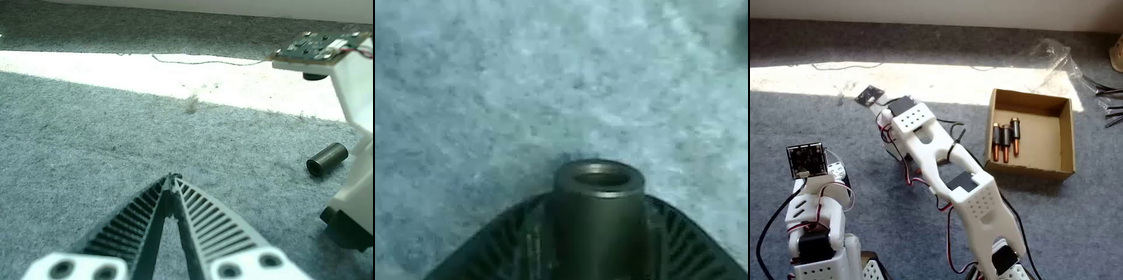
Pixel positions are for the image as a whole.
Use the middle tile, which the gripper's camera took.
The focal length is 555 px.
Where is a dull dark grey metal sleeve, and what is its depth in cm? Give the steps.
Pixel: (592, 254)
Edge pixels: (555, 253), (637, 253)
Apparent span = 637 - 555 = 82 px
Physical span ≈ 1.6 cm
Depth = focal length * physical span / apparent span = 555 * 1.6 / 82 = 10.8 cm
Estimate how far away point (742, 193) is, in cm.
13.0
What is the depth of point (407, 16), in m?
0.117
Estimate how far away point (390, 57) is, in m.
0.120
